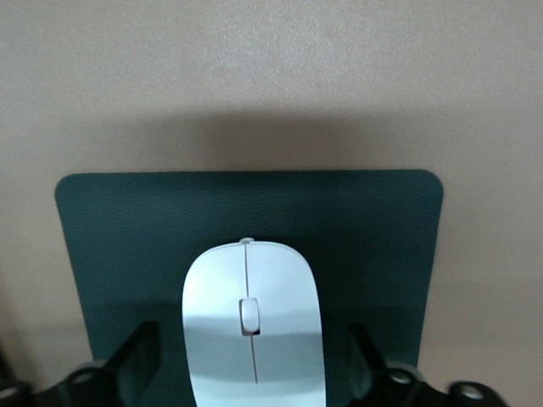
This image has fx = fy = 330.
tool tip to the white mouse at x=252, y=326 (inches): 1.3
